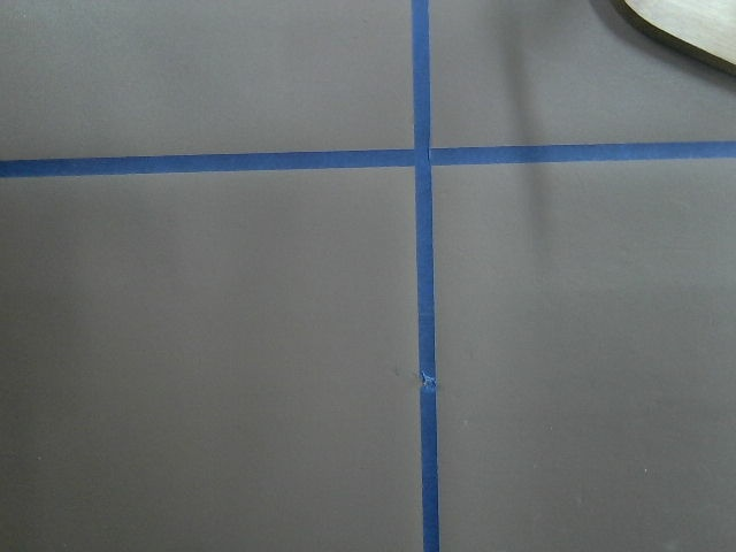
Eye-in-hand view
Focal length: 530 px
Q: Quick check: how far is point (542, 276) from point (444, 404) (inches)? Tell me briefly.
A: That's roughly 3.8 inches.
Q: Determine the distance from point (202, 27) to point (608, 397). In inches, please. Tell me briefly.
A: About 12.7 inches apart.
Q: What's the distance to point (542, 276) from the camera position (inches)? Tell me briefly.
A: It's about 12.5 inches away.
